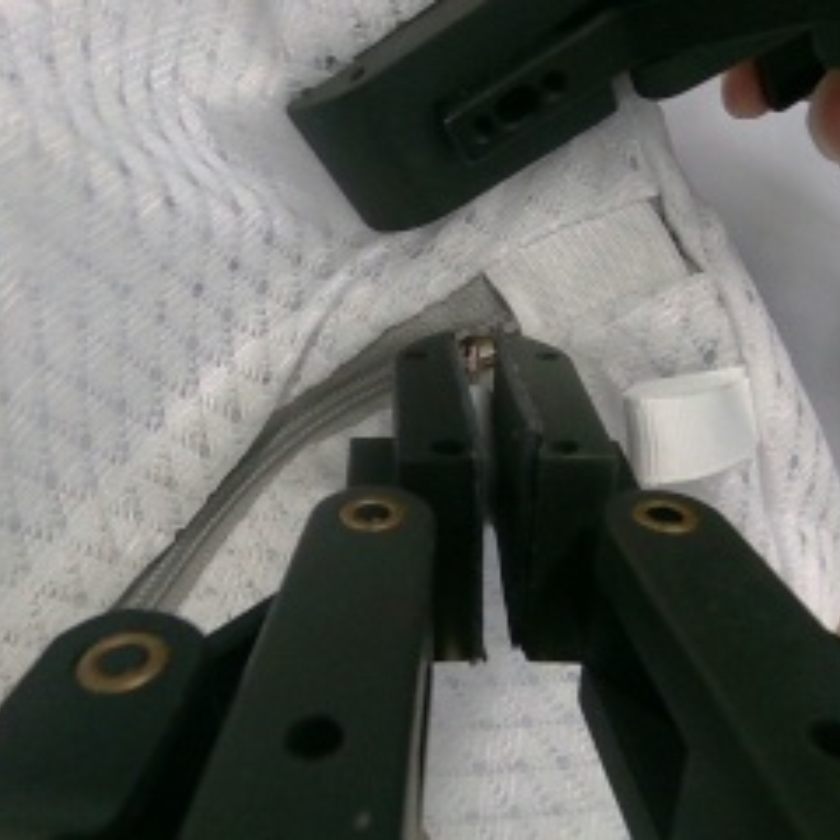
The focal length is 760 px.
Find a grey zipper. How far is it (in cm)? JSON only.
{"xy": [344, 400], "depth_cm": 12.8}
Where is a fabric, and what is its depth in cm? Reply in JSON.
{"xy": [33, 260], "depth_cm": 11.5}
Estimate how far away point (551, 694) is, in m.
0.13
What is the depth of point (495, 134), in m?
0.10
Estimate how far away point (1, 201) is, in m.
0.11
